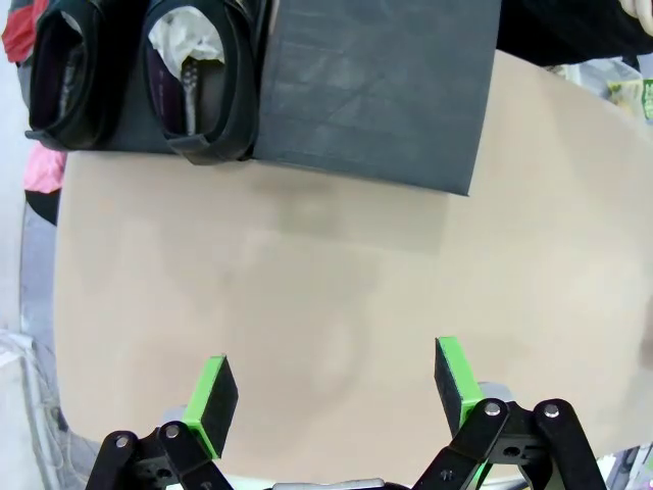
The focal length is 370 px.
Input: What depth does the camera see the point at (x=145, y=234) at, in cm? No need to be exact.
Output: 38 centimeters from the camera.
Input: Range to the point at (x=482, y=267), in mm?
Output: Estimated at 420 millimeters.
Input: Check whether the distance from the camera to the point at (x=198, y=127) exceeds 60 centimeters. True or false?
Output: False.
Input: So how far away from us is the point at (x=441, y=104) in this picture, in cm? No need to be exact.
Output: Maybe 32 centimeters.
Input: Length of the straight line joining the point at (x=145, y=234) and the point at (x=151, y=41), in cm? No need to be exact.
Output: 22 centimeters or so.
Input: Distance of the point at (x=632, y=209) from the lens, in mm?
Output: 440 millimeters.
